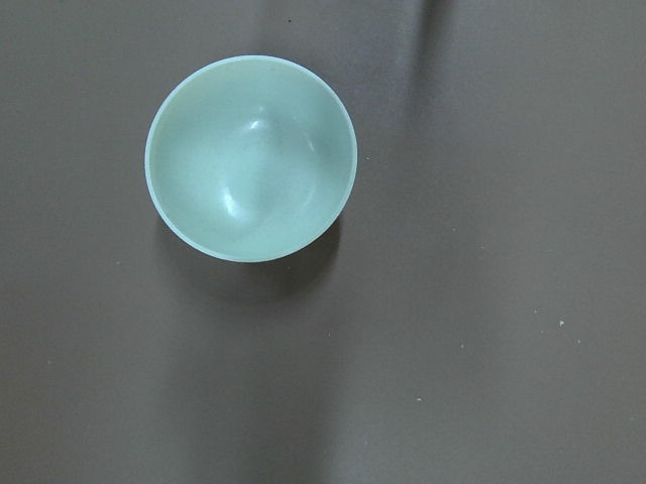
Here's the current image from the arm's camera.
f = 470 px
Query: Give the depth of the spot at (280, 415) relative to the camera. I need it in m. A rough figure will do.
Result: Roughly 0.33 m from the viewpoint.
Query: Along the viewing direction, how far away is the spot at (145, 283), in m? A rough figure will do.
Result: Close to 0.34 m.
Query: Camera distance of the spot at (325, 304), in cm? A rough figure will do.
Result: It's about 34 cm away.
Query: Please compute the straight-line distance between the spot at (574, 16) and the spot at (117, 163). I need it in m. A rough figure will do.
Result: ~0.37 m
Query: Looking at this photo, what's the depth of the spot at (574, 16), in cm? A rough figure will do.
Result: Estimated at 36 cm.
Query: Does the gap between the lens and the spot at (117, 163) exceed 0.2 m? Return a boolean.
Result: true
